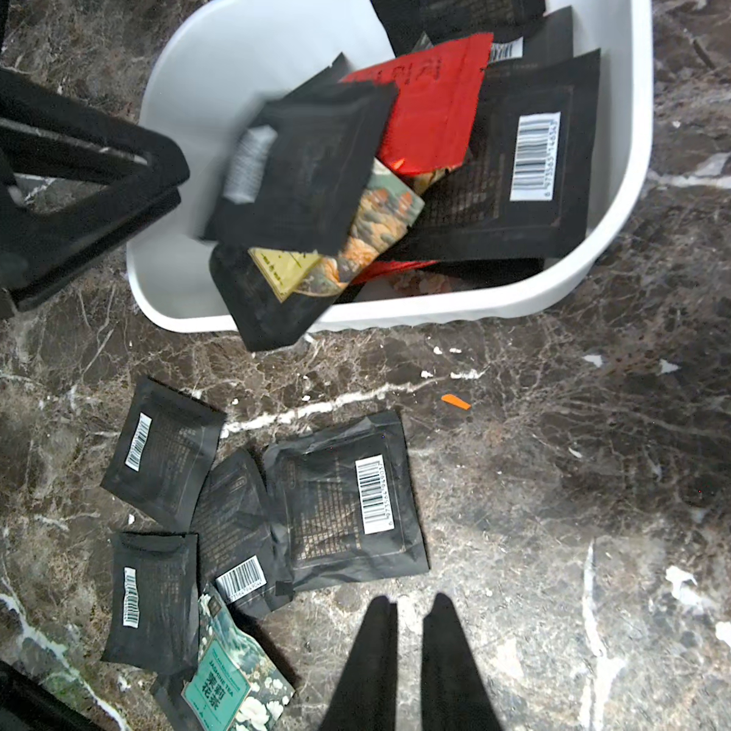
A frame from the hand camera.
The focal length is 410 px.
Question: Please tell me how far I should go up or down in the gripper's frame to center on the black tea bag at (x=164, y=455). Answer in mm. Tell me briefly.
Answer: Go 80 millimeters down.

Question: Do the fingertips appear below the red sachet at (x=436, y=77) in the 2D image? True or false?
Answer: True.

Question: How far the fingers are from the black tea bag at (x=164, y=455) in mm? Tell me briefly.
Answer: Approximately 241 millimeters.

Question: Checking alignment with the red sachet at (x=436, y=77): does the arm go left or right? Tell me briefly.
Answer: Right, judging by the image.

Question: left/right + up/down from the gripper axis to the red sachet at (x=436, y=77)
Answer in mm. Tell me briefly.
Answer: You'd move 12 millimeters right and 114 millimeters up.

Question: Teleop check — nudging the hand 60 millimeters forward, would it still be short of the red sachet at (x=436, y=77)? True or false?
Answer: True.

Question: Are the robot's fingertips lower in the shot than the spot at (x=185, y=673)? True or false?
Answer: False.

